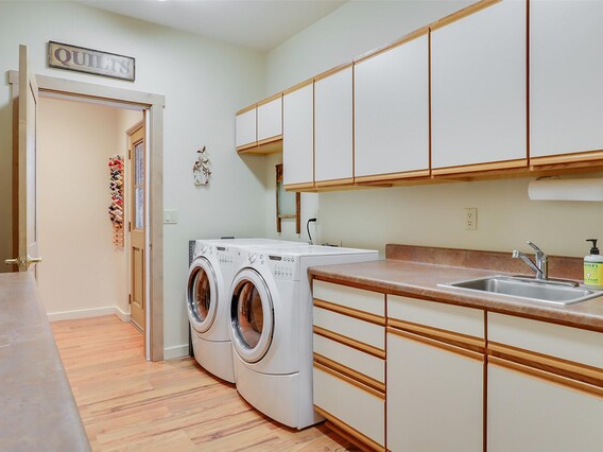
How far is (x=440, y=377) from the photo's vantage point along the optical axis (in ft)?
5.10

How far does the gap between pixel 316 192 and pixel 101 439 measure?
6.63 feet

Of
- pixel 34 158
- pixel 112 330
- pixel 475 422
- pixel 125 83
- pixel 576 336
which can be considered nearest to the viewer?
pixel 576 336

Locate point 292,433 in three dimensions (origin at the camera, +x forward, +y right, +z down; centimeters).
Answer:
(216, -5, 109)

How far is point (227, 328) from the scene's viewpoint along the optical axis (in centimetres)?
276

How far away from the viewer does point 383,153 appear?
215cm

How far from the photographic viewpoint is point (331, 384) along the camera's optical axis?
80.8 inches

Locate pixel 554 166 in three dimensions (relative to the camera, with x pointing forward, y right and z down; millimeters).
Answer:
(1526, 923, -219)

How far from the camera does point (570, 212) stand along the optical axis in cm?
175

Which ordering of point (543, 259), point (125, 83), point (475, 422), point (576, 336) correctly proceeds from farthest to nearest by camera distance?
point (125, 83)
point (543, 259)
point (475, 422)
point (576, 336)

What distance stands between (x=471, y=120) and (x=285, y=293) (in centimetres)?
120

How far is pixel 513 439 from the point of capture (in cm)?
134

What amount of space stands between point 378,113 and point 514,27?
0.73 metres

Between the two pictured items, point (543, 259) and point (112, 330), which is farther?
point (112, 330)

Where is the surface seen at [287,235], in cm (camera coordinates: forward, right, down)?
(347, -12, 8)

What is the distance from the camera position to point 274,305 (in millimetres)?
2186

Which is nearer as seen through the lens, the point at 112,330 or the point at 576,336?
the point at 576,336

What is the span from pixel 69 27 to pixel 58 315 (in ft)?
9.65

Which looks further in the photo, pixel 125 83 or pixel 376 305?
pixel 125 83

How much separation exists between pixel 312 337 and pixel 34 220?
178 centimetres

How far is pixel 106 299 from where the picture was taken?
459 cm

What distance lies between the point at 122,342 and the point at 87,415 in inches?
54.0

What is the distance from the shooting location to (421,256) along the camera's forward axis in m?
2.34
